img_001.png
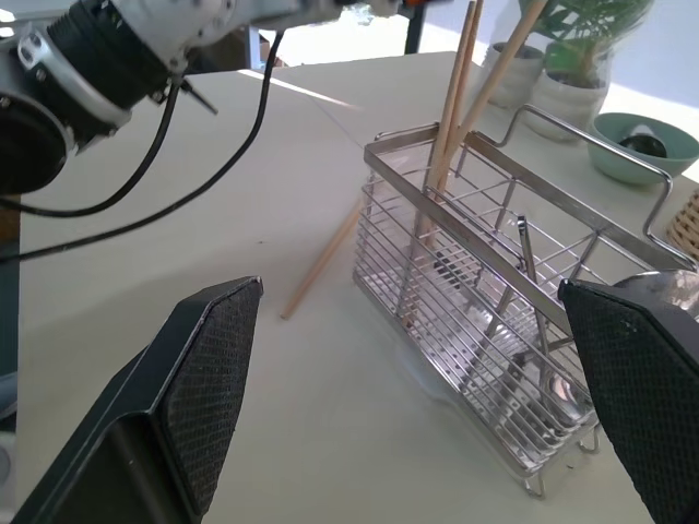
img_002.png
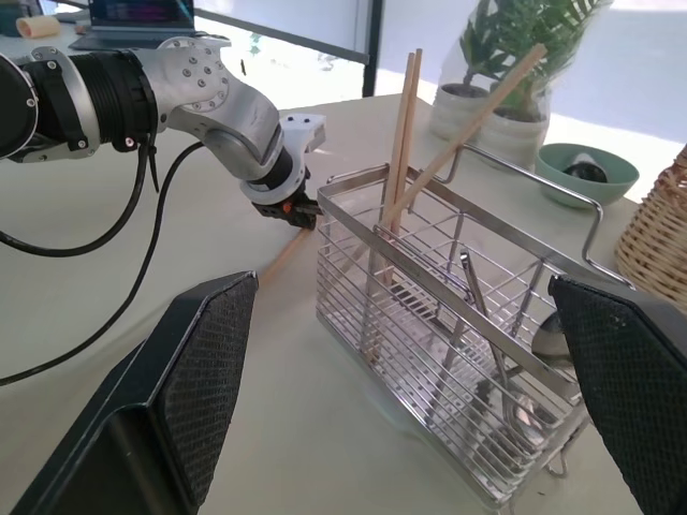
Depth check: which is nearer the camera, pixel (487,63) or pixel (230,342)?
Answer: Pixel (230,342).
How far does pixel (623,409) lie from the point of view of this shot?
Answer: 0.074m.
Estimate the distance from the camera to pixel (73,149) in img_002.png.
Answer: 0.265m.
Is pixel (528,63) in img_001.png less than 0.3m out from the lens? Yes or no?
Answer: No.
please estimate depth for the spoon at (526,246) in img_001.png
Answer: 0.219m.
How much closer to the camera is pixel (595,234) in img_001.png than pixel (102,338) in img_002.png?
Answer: 0.096m.
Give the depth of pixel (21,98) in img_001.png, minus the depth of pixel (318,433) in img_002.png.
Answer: -0.073m.
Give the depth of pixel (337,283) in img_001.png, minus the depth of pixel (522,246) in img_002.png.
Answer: 0.129m.
